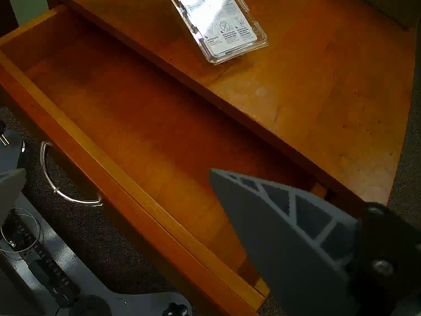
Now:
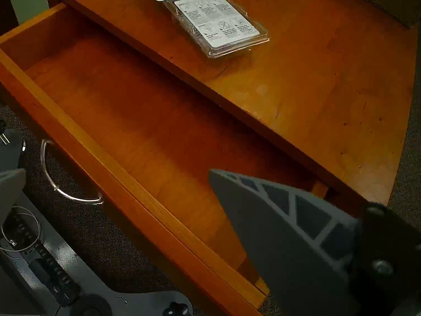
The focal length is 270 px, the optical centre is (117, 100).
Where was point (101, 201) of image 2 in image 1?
[100, 203]
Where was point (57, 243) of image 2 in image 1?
[57, 244]
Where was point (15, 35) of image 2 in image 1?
[15, 37]
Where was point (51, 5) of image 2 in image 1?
[51, 7]
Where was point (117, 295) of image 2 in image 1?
[116, 296]
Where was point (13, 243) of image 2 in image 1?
[13, 244]
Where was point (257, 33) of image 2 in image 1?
[255, 38]
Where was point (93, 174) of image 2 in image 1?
[92, 177]
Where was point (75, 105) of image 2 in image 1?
[75, 107]
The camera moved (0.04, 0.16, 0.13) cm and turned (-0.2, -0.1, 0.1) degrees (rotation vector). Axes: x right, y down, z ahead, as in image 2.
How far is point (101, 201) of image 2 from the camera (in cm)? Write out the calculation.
Match in image 1: (100, 203)
Lens distortion: small
With the camera's turn undone = (100, 203) rotated by (0.2, 0.1, -0.1) degrees = (101, 202)
Shift in y = 202 - 201 = 1 px, too small to triangulate
Estimated depth ≈ 27.9 cm
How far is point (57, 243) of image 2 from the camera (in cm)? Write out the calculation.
Match in image 1: (57, 244)
Lens distortion: too large to triangulate
Estimated depth ≈ 66.5 cm
